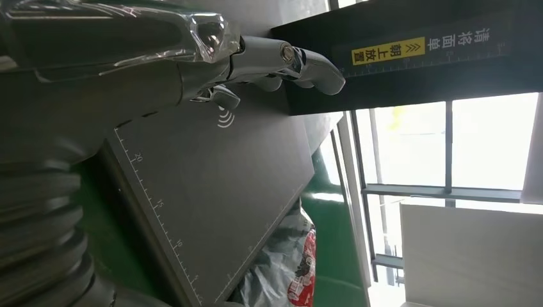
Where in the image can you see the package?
(288, 269)

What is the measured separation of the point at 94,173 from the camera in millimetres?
224
